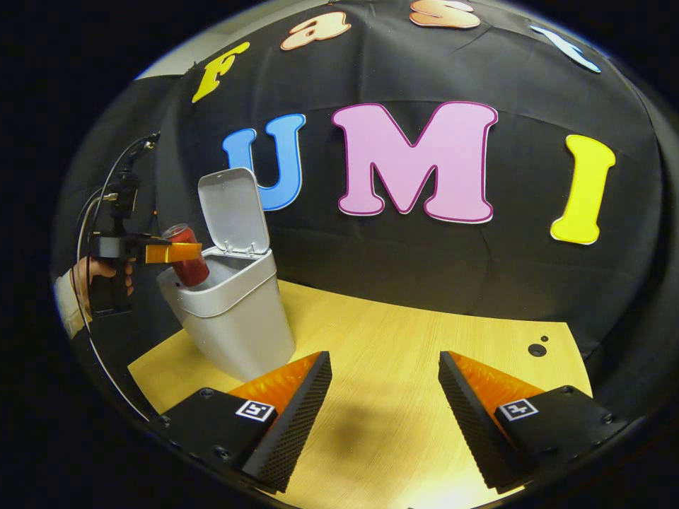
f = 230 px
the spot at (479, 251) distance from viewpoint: 18 inches
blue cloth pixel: no blue cloth in this image
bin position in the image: (234, 312)
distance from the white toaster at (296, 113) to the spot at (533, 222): not visible
